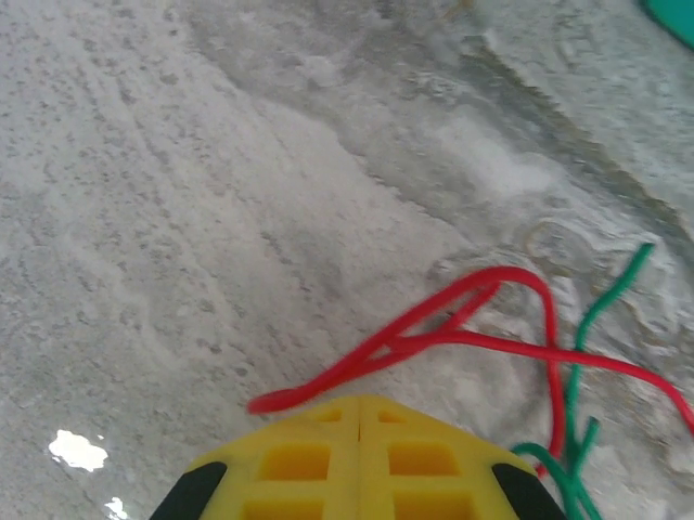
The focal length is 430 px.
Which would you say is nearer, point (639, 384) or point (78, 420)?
point (78, 420)

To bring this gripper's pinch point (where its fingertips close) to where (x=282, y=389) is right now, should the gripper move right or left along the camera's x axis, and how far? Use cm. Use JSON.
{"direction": "left", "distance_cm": 1.8}

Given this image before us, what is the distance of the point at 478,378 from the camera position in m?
0.11

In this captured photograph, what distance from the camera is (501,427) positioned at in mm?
112

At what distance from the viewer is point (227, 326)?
0.10 m

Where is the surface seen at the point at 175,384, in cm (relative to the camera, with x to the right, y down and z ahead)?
(-4.1, 2.9, 9.9)

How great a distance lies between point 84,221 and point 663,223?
154mm

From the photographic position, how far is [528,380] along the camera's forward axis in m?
0.11

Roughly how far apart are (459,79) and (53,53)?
0.324 feet

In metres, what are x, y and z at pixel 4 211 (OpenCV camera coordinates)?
(-0.078, -0.011, 0.094)

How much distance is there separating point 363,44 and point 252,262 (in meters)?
0.06

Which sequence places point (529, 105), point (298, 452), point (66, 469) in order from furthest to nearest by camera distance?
1. point (529, 105)
2. point (66, 469)
3. point (298, 452)

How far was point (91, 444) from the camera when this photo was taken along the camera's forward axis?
3.77 inches

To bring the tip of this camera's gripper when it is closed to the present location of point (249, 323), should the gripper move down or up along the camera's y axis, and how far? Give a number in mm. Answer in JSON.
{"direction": "up", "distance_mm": 20}

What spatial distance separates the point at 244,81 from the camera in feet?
0.34

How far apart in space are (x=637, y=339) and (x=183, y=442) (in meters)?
0.12

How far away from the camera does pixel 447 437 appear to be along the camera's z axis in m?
0.07

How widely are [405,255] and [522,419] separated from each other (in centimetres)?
5.4

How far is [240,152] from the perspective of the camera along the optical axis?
0.338ft

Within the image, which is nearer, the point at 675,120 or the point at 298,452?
the point at 298,452

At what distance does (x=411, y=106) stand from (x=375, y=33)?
21 millimetres

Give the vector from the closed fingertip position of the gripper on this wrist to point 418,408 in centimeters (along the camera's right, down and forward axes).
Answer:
(1.5, 0.3, 1.5)

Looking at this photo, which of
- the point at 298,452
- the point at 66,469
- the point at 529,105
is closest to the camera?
the point at 298,452

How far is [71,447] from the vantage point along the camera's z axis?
0.10 metres

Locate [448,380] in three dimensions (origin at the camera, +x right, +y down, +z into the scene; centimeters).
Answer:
(2.5, 3.1, 11.0)

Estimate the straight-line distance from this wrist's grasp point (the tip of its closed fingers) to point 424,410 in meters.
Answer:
0.02
